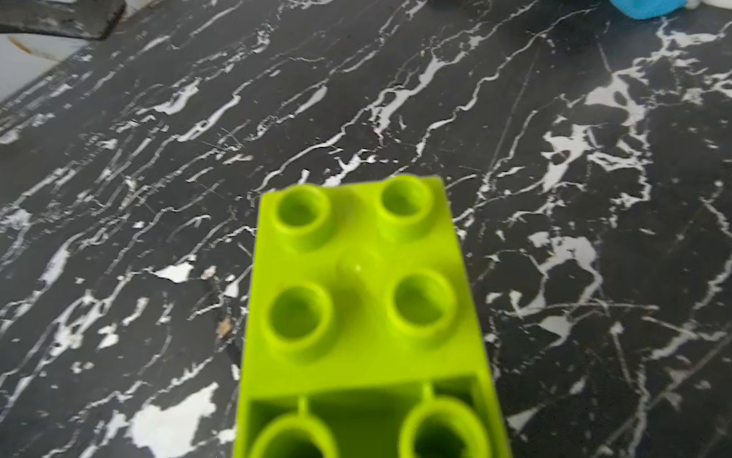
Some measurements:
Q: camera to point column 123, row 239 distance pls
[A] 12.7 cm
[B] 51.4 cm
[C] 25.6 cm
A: C
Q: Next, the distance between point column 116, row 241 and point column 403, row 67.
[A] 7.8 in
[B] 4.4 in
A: A
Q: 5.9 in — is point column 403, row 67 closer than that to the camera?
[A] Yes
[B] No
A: B
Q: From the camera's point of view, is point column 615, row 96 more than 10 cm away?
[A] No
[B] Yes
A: B
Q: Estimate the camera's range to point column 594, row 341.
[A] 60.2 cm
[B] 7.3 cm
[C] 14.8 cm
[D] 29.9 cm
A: C
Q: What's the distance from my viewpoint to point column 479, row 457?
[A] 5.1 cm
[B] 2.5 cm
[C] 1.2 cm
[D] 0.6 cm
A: A
